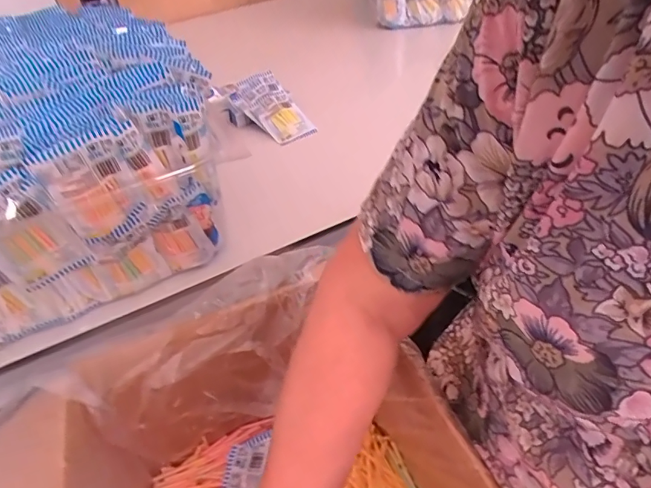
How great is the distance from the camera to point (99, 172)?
0.365 meters

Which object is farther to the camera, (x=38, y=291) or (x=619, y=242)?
(x=38, y=291)

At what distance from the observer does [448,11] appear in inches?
40.27

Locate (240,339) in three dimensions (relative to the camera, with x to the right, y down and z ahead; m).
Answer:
(-0.078, 0.087, 0.413)

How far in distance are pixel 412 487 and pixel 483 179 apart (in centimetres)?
34.6

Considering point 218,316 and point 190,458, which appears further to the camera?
point 190,458

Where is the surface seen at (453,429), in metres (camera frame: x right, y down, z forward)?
(0.087, 0.127, 0.310)

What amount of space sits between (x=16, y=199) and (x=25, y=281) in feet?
0.257

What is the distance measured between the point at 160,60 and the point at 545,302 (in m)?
0.380

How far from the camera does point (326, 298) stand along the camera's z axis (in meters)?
0.315

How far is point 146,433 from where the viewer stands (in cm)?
43.6

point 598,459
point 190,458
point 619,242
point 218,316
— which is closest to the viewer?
point 619,242

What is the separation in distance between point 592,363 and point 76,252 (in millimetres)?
397

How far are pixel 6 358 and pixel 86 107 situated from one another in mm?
244

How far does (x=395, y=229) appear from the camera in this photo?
0.884 ft

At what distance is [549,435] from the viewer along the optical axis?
0.247m

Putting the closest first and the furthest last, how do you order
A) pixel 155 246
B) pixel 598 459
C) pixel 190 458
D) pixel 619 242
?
1. pixel 619 242
2. pixel 598 459
3. pixel 155 246
4. pixel 190 458

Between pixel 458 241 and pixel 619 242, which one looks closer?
pixel 619 242

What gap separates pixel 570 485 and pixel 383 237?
0.159m

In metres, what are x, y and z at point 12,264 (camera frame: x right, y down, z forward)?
(-0.260, 0.017, 0.376)

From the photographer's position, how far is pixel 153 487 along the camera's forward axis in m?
0.484

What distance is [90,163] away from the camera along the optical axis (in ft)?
1.160

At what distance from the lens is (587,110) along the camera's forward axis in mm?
179
